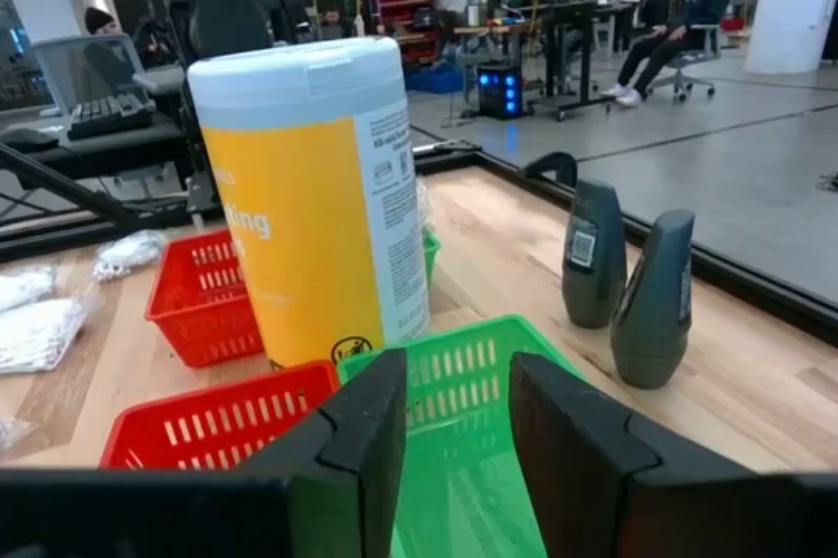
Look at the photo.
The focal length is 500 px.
- Tell me the horizontal and vertical moves to align the end effector with the green tray @ (463, 512). [meters]
= right: 0.015 and down: 0.140
- In gripper-forward terms, how far away is the green tray @ (463, 512) from the tips? [meters]
= 0.097
